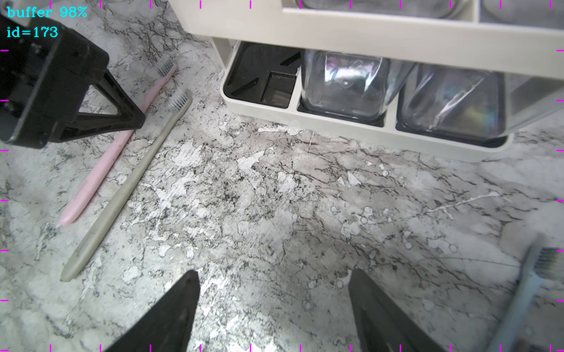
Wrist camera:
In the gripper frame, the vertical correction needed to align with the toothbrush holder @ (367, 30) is 10.1 cm up.
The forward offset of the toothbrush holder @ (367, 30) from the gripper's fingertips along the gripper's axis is 4.3 cm.
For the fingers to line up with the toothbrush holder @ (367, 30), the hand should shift 4.0 cm right.
